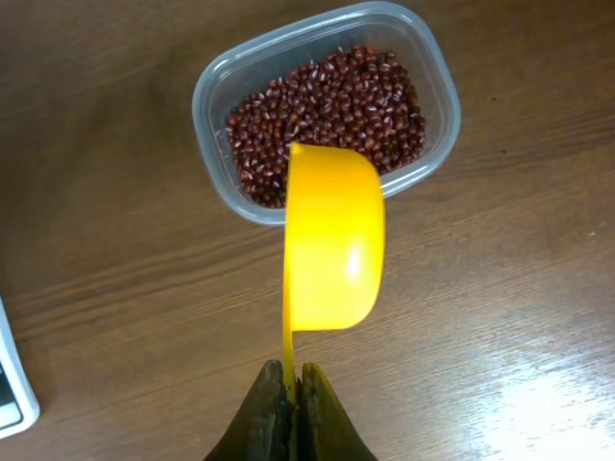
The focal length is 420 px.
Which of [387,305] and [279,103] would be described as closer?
[279,103]

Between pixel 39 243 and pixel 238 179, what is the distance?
0.589ft

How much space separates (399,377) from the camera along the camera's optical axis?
1.055 ft

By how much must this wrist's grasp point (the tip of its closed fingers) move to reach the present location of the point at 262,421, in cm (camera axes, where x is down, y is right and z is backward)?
(-0.5, -0.5, 3.0)

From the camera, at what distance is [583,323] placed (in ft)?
1.064

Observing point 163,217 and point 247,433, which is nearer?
point 247,433

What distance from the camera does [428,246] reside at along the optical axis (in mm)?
327

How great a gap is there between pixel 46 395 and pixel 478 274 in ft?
1.153

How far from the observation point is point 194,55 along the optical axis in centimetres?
33.6

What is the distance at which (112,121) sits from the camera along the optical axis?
333mm

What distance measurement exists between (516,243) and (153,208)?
0.945ft

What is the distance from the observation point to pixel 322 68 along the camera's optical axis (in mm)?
286

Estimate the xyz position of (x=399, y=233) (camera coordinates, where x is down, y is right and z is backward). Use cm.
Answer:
(0.2, 7.1, -32.8)

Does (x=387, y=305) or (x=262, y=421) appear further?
(x=387, y=305)

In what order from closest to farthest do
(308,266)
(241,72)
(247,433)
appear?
(247,433), (308,266), (241,72)

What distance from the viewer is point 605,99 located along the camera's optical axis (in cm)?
33.4

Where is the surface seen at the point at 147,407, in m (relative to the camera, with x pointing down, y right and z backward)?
(0.138, -0.125, -0.320)

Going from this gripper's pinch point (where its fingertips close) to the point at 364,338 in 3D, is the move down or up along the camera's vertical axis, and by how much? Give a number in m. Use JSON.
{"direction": "down", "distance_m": 0.049}

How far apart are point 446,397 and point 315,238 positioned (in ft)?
0.864

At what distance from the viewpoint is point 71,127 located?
0.332m

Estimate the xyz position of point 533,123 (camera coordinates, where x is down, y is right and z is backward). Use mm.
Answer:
(-85, 179, -333)

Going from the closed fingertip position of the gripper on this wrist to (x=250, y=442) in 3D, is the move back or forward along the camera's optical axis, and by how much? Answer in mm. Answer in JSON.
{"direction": "back", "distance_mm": 36}

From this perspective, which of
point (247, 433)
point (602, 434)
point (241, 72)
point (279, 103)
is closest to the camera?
point (247, 433)

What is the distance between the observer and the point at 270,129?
11.65 inches

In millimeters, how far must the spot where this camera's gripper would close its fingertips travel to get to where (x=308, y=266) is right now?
31

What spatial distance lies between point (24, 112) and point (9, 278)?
136mm

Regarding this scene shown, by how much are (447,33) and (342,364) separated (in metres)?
0.277
